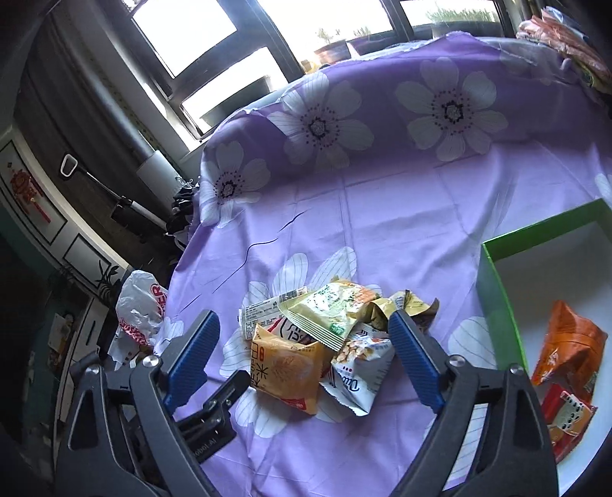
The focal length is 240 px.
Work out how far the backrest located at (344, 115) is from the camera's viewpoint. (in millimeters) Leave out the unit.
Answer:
438
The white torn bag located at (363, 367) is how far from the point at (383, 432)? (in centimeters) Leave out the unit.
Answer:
7.5
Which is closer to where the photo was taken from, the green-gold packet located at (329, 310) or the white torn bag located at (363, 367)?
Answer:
white torn bag
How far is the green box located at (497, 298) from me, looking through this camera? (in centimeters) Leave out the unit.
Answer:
13.7
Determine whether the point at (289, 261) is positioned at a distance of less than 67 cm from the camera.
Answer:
Yes
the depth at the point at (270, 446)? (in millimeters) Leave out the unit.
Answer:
183
